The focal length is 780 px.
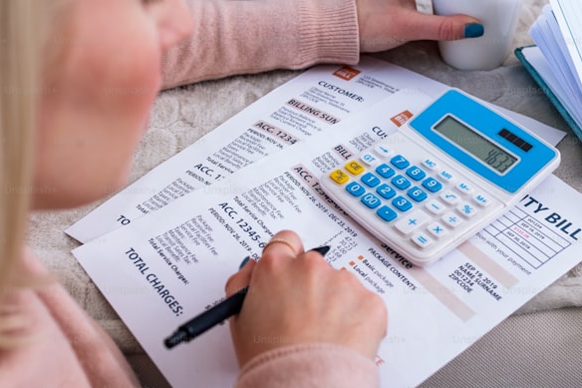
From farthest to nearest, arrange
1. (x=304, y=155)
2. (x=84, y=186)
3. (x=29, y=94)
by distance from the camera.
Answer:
(x=304, y=155)
(x=84, y=186)
(x=29, y=94)

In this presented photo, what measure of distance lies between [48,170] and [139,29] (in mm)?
85

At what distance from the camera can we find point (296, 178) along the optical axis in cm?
63

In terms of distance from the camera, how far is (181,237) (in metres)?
0.59

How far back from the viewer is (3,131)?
0.34 m

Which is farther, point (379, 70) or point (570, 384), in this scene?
point (379, 70)

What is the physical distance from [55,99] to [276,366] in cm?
21

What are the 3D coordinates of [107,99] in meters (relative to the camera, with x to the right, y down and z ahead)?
(-0.09, -0.05, 0.40)

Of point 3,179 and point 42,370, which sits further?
point 42,370

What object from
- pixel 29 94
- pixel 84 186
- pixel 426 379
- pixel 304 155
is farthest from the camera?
pixel 304 155

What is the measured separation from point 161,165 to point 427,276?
0.81 ft

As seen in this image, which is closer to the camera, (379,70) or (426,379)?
(426,379)

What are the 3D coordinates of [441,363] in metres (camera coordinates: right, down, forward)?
(0.10, 0.11, 0.51)

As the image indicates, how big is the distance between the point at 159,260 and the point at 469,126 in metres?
0.27

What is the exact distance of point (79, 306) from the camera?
0.56 meters

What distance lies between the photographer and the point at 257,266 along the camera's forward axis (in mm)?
536

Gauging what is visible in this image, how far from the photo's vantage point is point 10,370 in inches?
17.3

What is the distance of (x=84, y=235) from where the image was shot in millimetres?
610

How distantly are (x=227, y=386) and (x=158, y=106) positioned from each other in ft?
0.99

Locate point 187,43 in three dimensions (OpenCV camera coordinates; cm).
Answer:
(-9, -14, 72)

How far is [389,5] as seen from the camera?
74 cm

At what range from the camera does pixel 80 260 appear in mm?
589

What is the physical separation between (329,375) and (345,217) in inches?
6.2
